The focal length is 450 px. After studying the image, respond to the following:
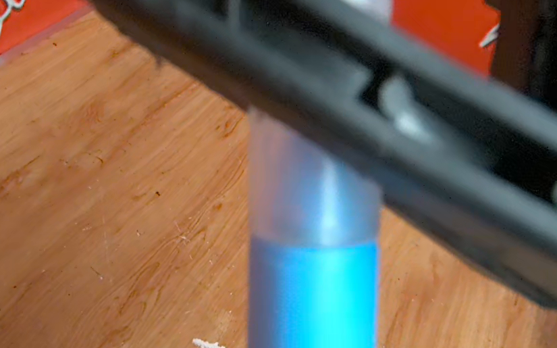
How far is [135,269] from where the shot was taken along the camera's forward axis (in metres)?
0.420

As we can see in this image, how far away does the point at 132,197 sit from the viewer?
1.536 ft

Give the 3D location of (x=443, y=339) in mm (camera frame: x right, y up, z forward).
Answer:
(148, -138, 400)

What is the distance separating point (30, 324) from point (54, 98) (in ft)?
0.860

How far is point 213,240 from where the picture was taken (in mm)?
444

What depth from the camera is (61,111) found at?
1.745 feet

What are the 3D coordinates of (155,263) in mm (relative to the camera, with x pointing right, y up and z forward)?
(-113, -77, 425)

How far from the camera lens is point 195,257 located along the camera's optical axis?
432mm

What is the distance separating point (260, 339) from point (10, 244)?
448 millimetres

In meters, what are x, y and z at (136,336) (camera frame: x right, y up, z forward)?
(-0.118, -0.127, 0.383)

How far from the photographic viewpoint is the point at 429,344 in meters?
0.396

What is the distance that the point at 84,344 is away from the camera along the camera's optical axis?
0.376m

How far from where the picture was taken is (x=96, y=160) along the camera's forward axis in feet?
1.620

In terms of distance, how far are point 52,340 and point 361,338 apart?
1.291 feet

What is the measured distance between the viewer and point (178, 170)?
0.494 meters
